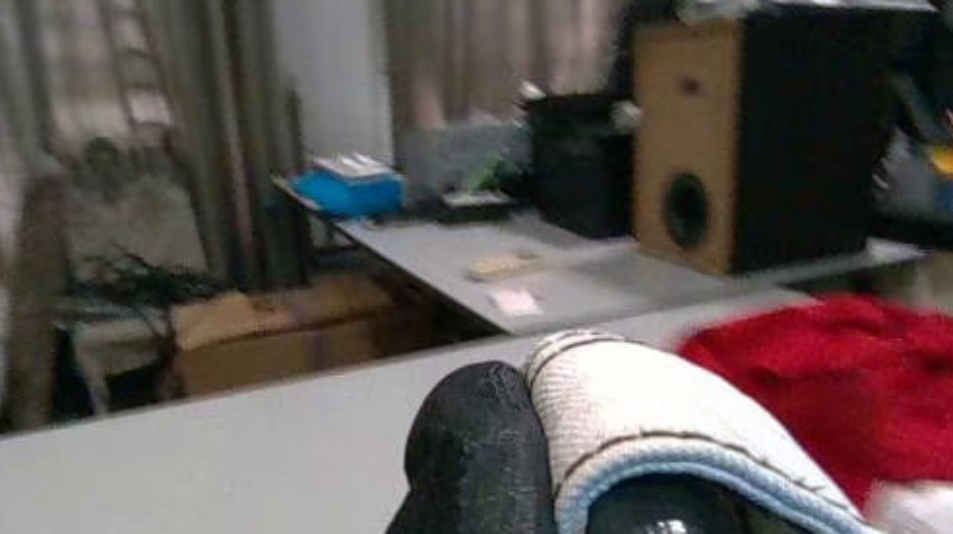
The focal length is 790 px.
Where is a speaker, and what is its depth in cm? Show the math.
Pixel: (777, 136)
Edge pixels: (763, 14), (763, 267)
Size in the image = 267 − 14 = 253 px
Actual size ≈ 29.0 cm
Depth = focal length × actual size / size in the image = 790 × 29.0 / 253 = 90.6 cm
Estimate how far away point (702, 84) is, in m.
0.959
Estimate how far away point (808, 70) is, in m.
0.904
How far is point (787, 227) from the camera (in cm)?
95.8
